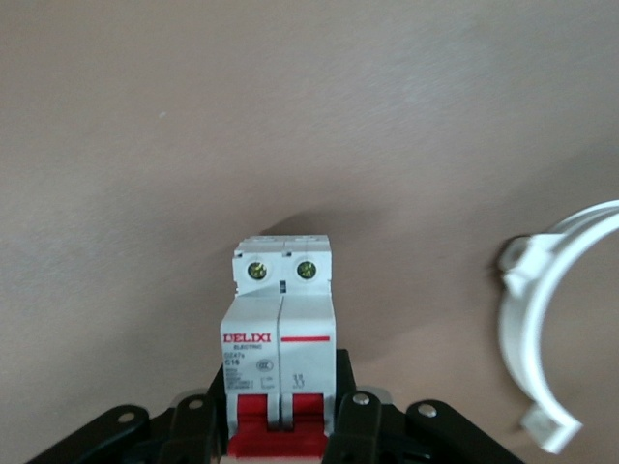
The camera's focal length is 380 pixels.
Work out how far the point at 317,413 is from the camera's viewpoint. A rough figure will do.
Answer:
121 millimetres or so.
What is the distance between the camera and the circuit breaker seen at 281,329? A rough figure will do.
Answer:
Maybe 118 millimetres.
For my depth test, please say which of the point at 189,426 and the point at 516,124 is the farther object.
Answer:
The point at 516,124, I'd say.
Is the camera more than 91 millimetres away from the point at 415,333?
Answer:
yes
